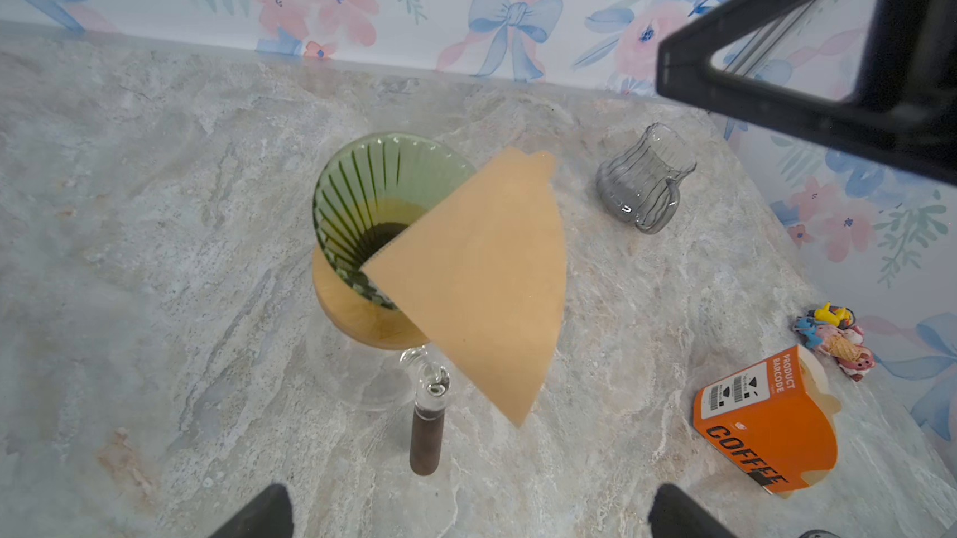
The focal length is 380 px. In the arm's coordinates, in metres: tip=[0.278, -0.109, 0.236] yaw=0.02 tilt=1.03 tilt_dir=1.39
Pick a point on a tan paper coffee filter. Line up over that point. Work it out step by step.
Tan paper coffee filter: at (471, 271)
Spot straight below the gripper: (379, 518)
Offset right in the picture ≈ 0.011 m
Offset up in the picture ≈ 0.087 m
Picture right, in the arm's axes = (cos(yaw), sin(yaw)) = (cos(0.02), sin(0.02)) = (1.000, 0.020)
Picture up, in the arm's axes = (-sin(yaw), cos(yaw)) = (-0.020, 1.000)
Move = offset right × picture right + offset up × picture up = 0.011 × (1.000, 0.020) + 0.087 × (-0.020, 1.000) = (0.009, 0.087) m
Goal = tip + move = (0.278, -0.109) + (0.009, 0.087) = (0.287, -0.022) m
Distance to move = √(0.009² + 0.087²) = 0.087 m
Lined up before the move (within 0.02 m)? 0.087 ≥ 0.02, so no
